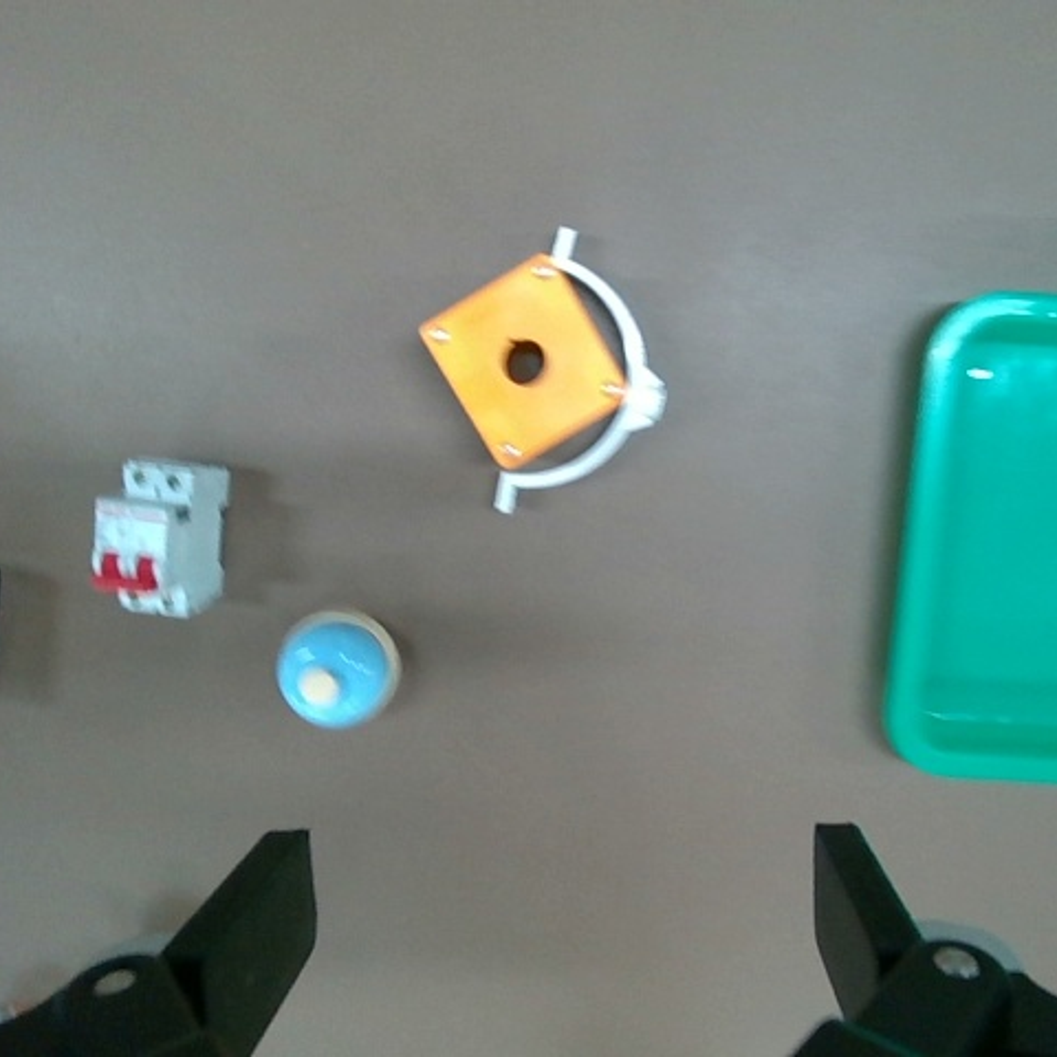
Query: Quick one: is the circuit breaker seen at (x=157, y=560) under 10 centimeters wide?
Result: Yes.
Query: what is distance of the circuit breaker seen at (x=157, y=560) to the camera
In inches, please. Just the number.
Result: 17
